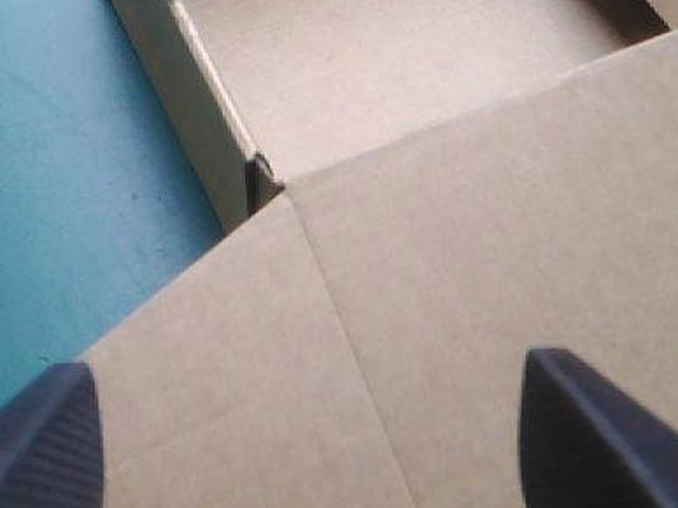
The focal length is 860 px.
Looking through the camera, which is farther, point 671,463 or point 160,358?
point 160,358

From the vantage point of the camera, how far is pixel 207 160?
319 millimetres

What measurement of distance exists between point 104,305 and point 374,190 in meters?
0.12

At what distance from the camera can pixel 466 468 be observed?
26.2cm

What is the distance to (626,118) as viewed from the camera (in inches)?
11.64

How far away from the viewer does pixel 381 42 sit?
0.40m

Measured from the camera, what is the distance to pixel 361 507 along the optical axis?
0.25 meters

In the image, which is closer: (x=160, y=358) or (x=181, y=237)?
(x=160, y=358)

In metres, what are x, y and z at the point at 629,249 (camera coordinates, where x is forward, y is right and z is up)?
(0.288, 0.094, 0.002)

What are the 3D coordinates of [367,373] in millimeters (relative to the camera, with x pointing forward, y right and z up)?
(259, 8, -35)

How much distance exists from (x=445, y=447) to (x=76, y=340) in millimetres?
142

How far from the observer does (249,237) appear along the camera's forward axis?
0.26m

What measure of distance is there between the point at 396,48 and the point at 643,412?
319 millimetres

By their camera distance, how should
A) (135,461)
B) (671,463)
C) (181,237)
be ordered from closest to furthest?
(671,463)
(135,461)
(181,237)

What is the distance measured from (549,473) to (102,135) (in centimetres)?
28.6

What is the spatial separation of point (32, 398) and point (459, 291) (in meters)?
0.18

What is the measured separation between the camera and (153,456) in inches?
9.48

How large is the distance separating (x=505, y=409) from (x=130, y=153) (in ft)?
0.60

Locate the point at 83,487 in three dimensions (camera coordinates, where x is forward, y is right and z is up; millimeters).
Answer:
(111, -32, -29)

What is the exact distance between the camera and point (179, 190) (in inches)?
13.80

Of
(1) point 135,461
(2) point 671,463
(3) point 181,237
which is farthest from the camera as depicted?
(3) point 181,237

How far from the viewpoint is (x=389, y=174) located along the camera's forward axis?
0.890 feet

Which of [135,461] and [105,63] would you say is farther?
[105,63]
